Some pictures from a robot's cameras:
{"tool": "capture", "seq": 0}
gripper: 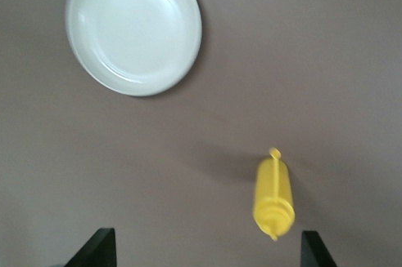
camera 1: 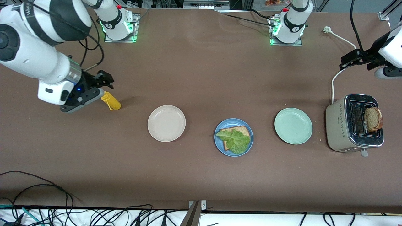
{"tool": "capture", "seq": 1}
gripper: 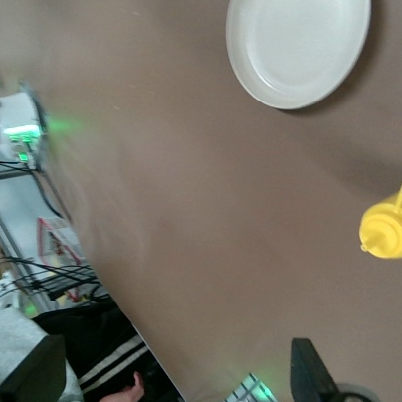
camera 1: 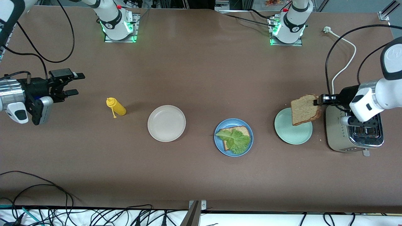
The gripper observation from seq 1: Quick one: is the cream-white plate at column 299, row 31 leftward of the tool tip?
no

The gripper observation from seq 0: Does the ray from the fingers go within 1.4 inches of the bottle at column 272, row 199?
no

